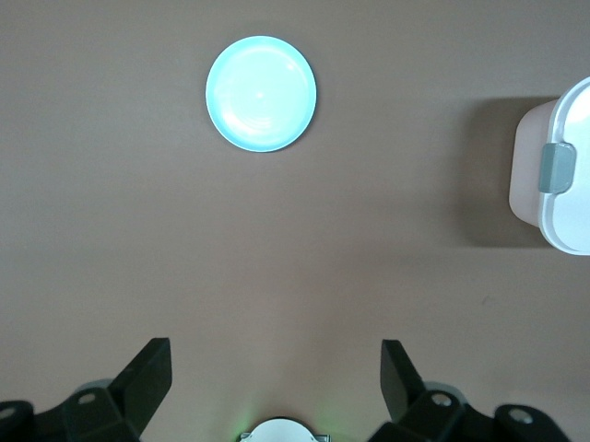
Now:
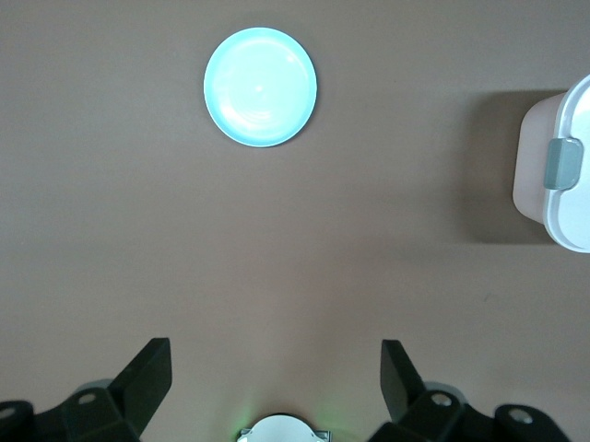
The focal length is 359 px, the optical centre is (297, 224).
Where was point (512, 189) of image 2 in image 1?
[508, 193]
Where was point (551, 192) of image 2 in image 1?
[546, 196]
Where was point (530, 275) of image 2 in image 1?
[527, 279]
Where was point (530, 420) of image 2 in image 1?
on the gripper
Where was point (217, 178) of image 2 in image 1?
[218, 182]
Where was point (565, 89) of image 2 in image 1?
[558, 96]
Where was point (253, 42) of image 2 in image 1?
[254, 50]
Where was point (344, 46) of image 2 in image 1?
[343, 54]
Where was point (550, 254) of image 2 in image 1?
[547, 257]
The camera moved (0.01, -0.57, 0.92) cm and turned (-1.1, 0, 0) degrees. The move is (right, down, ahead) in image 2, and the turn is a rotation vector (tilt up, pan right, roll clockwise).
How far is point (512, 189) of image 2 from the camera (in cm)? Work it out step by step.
Same point in image 1: (508, 193)
Lens distortion: small
Corrected for the turn = (508, 193) rotated by (1.1, 0, 0) degrees = (508, 186)
Shift in x = 508 − 512 = -4 px, too small to triangulate
Estimated depth ≈ 61.4 cm
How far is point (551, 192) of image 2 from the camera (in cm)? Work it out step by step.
Same point in image 1: (546, 196)
Lens distortion: small
Corrected for the turn = (546, 196) rotated by (1.1, 0, 0) degrees = (546, 189)
Shift in x = 546 − 551 = -5 px, too small to triangulate
Estimated depth ≈ 46.8 cm
